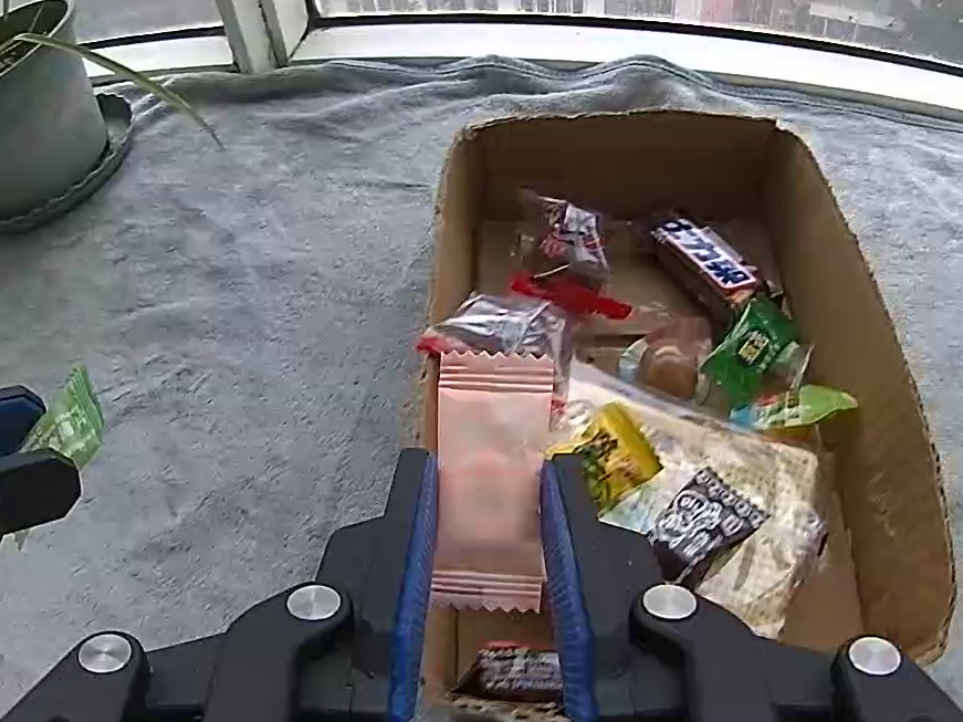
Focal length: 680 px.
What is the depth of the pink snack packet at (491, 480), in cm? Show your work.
Actual size ≈ 4.9 cm
Edges: (485, 607), (498, 353)
Apparent size = sqrt((498 - 485)^2 + (607 - 353)^2) = 254 px
Distance = focal length * actual size / apparent size = 680 * 4.9 / 254 = 13.1 cm
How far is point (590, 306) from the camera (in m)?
0.299
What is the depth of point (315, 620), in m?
0.074
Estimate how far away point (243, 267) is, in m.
0.364
